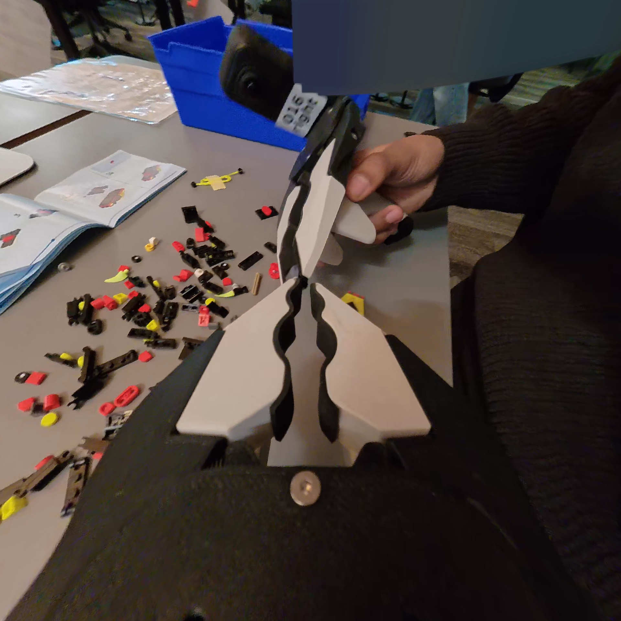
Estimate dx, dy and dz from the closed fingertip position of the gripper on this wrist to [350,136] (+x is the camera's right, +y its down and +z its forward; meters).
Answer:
(0.026, -0.099, 0.017)

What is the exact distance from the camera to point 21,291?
0.221 m

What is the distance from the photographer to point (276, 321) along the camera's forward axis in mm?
101

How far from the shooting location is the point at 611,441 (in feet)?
0.450

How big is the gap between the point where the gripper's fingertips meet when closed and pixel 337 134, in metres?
0.112

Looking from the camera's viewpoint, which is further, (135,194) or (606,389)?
(135,194)

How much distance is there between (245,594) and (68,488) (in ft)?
0.602

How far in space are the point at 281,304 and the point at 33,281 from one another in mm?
266

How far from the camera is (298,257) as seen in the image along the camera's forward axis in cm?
16.2

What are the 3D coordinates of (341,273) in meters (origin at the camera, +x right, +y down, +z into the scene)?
(0.033, -0.039, 0.276)

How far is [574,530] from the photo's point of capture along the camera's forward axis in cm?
13.6

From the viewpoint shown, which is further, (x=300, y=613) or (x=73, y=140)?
(x=73, y=140)

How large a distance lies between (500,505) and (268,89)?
267mm

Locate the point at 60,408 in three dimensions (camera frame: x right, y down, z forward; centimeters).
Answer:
(-17.1, 6.7, 17.8)

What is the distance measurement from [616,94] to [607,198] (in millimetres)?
111

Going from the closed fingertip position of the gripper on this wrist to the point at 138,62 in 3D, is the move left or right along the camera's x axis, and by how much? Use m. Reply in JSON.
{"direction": "left", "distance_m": 0.381}

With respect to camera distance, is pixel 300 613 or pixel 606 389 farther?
pixel 606 389

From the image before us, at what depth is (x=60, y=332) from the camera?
208mm

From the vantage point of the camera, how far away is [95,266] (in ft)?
0.817

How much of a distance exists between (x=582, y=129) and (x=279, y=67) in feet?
0.951

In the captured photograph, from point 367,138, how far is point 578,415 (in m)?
0.495

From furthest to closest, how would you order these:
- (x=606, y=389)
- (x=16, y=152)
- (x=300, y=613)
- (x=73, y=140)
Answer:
(x=73, y=140) → (x=16, y=152) → (x=606, y=389) → (x=300, y=613)

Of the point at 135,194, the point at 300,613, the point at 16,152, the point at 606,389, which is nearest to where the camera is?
the point at 300,613

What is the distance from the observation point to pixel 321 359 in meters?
0.217

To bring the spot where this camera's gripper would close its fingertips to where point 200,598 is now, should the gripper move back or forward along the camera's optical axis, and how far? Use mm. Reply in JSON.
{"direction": "back", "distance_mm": 115}

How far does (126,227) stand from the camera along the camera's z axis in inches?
11.13

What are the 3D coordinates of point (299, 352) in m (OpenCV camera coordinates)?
(-0.009, 0.035, 0.219)
